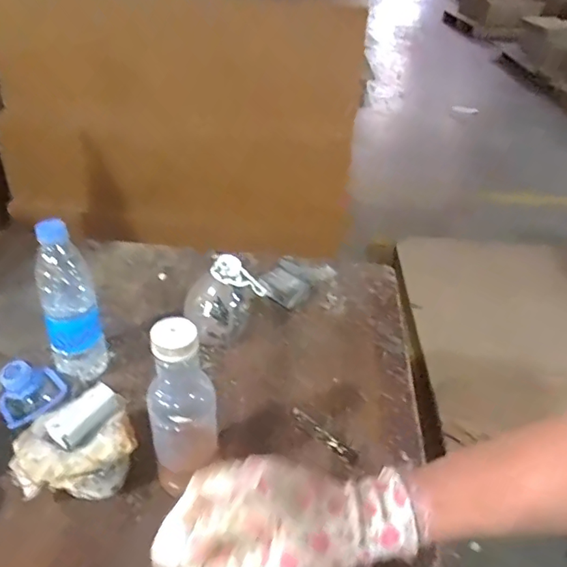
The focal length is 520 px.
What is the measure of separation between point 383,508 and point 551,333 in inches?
59.39

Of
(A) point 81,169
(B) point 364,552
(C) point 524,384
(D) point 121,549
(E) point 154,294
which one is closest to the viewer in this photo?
(B) point 364,552

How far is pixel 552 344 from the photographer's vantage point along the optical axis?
1617 mm

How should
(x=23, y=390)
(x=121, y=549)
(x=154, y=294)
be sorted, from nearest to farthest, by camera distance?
(x=121, y=549) → (x=23, y=390) → (x=154, y=294)

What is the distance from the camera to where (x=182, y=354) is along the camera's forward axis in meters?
0.453

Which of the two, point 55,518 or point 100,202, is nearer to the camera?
point 55,518

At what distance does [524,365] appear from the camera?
161.5 centimetres

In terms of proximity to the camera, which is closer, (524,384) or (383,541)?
(383,541)

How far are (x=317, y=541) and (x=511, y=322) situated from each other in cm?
165.3

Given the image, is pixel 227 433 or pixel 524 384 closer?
pixel 227 433

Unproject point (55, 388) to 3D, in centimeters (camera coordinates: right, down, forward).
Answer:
(-25.1, 11.5, 57.3)

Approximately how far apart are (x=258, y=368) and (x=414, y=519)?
1.308 feet

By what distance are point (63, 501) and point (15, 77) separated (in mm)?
1477

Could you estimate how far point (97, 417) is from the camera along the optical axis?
1.717 ft

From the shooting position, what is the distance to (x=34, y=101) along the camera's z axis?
1.629m

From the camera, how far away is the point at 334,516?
0.329 metres

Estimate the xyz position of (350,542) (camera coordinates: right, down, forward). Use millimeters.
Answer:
(42, 163, 326)

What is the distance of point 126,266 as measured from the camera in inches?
34.77

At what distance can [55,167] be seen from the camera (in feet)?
5.797

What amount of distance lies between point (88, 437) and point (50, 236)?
226mm

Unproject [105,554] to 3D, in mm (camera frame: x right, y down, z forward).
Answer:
(-170, 259, 497)

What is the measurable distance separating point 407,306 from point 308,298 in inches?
42.74

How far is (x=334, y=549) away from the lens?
0.321 m
